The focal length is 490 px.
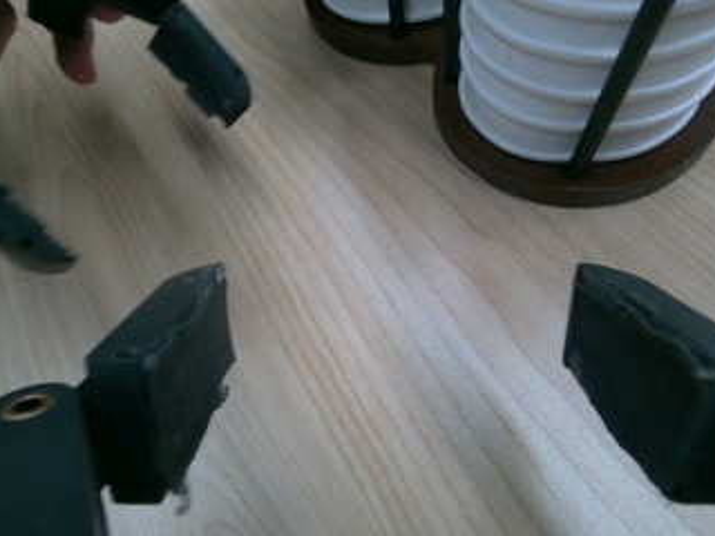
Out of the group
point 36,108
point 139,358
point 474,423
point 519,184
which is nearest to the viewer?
point 139,358

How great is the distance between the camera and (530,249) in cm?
17.0

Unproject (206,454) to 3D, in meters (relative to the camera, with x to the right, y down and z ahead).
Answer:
(-0.049, 0.061, 0.157)

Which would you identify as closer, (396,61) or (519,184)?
(519,184)

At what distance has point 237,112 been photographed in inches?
7.02

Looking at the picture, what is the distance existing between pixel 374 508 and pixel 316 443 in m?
0.026

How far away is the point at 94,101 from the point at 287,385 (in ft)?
0.614

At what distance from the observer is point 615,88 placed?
5.05 inches

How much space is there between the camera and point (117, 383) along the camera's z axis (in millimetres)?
65

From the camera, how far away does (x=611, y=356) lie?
8.1 cm

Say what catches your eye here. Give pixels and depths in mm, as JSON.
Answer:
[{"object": "ribbed cup rims", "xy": [577, 77], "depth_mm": 136}]

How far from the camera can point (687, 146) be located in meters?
0.164

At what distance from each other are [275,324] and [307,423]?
3.7 cm

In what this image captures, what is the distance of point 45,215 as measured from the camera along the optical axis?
217 millimetres

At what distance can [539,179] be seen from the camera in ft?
0.558

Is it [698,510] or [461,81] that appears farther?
[461,81]

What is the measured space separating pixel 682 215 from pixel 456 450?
0.367 feet

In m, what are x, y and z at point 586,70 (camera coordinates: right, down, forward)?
(0.064, -0.055, 0.134)
